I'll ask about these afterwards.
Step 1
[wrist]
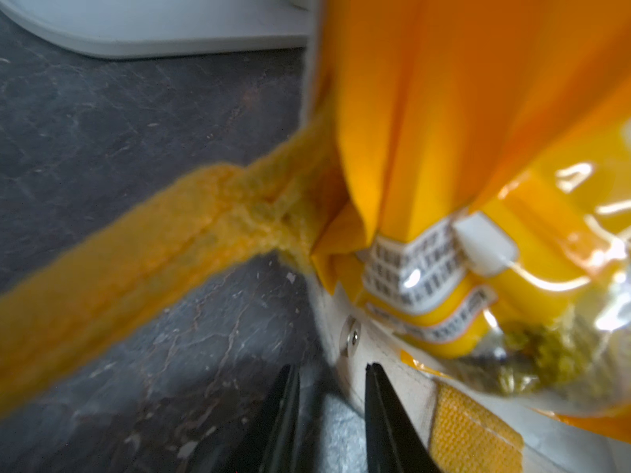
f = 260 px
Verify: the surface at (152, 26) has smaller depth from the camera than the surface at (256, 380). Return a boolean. false
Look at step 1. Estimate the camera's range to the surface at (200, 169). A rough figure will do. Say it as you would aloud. one hundred twenty-four millimetres
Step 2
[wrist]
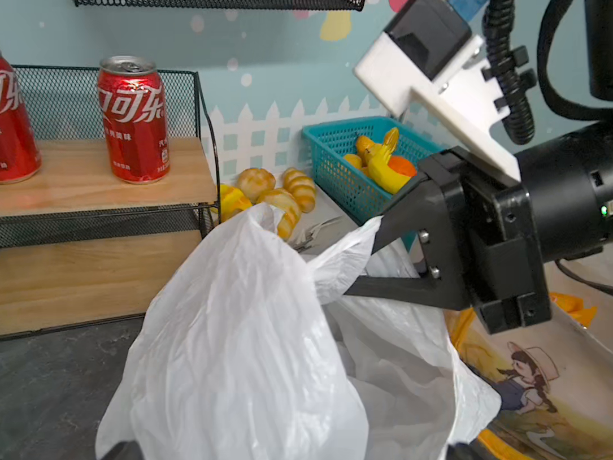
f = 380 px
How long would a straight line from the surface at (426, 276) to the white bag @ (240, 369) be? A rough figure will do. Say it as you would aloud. one hundred forty-one millimetres
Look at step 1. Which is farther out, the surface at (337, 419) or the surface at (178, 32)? the surface at (178, 32)
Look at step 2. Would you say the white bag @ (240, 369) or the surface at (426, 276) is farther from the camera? the surface at (426, 276)
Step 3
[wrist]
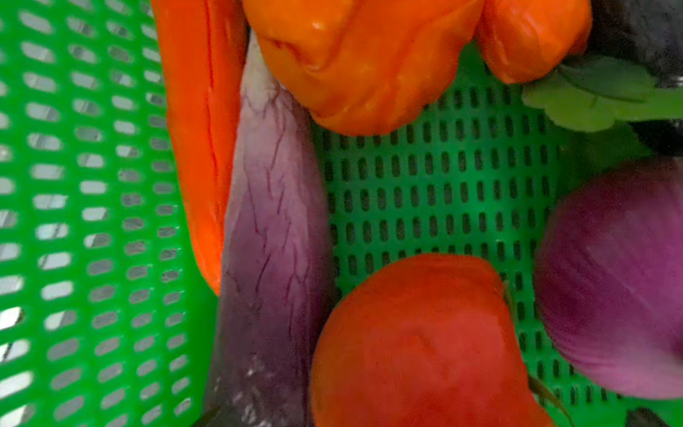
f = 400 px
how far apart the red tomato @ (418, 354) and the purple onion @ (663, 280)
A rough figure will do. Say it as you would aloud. sixty-seven millimetres
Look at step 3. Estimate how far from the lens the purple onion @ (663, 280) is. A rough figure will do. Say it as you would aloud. ninety-one millimetres
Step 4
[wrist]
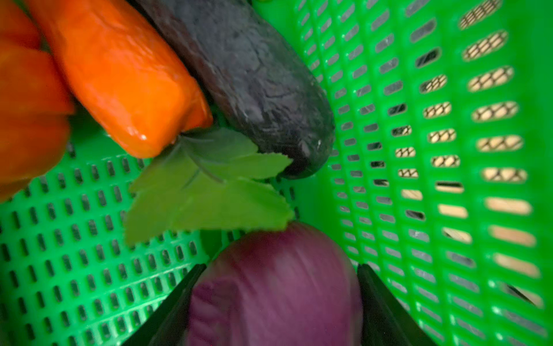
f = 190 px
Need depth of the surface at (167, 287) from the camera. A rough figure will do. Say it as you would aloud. ninety-nine millimetres
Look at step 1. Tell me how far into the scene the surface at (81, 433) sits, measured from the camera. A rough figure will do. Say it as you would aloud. eighty-two millimetres
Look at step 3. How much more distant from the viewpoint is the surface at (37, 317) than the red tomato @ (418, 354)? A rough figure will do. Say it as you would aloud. twenty-five millimetres
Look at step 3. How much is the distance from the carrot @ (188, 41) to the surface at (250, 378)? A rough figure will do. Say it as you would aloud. ninety-nine millimetres
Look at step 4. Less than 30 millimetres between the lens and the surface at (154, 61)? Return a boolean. false
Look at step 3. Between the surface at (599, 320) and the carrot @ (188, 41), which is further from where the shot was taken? the carrot @ (188, 41)
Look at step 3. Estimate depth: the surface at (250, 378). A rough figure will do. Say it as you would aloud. one hundred thirty millimetres
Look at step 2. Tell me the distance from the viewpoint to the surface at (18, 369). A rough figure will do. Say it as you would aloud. four hundred seven millimetres
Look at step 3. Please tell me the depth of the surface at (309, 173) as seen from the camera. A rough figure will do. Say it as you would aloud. one hundred forty millimetres
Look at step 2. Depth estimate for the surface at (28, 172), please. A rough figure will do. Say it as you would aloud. three hundred ninety-three millimetres
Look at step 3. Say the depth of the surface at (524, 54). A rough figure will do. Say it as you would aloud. one hundred eighteen millimetres
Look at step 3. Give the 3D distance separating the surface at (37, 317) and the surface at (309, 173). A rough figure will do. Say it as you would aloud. seventy-seven millimetres
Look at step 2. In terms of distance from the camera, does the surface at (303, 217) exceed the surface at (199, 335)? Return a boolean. true
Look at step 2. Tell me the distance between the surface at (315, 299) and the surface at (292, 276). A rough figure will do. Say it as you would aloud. twelve millimetres
